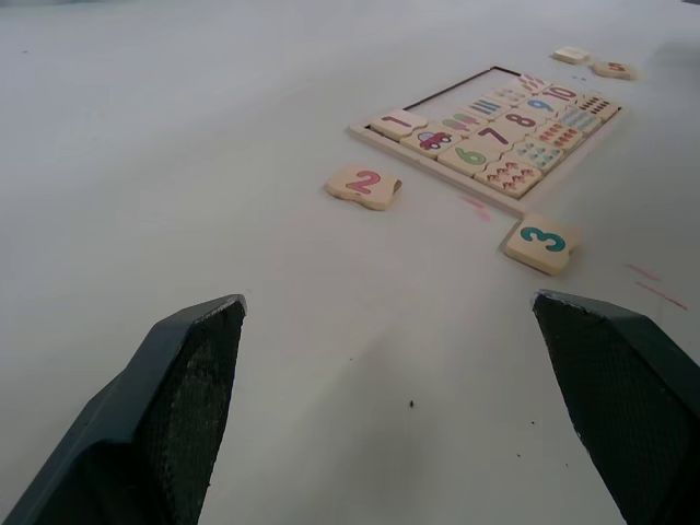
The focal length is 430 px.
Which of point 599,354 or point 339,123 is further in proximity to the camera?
point 339,123

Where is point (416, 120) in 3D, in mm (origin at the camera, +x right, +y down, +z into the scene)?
(44, -94, 287)

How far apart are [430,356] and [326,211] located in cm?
9.3

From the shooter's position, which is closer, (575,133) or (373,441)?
(373,441)

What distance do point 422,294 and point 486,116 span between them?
7.15 inches

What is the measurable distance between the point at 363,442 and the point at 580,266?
134 mm

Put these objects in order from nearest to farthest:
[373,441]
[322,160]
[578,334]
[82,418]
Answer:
[82,418]
[578,334]
[373,441]
[322,160]

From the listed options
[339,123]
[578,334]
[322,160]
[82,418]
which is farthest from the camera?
[339,123]

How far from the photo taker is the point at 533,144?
27.6 centimetres

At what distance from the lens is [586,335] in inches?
3.22

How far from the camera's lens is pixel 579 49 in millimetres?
440

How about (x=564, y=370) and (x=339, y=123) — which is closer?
(x=564, y=370)

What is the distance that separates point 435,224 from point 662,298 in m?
0.105

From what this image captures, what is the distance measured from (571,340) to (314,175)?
0.175 metres

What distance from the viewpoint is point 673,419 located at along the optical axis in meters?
0.061

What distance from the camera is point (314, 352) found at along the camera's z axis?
0.154 m

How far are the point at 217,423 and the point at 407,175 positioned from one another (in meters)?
0.191

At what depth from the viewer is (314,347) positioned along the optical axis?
15.5 cm

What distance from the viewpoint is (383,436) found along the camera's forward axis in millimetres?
133

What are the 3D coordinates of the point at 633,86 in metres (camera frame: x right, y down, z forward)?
(0.254, -0.157, 0.381)

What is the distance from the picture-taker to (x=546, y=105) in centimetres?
32.4

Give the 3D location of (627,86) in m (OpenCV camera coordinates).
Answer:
(0.247, -0.157, 0.380)

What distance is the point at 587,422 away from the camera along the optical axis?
0.081 metres
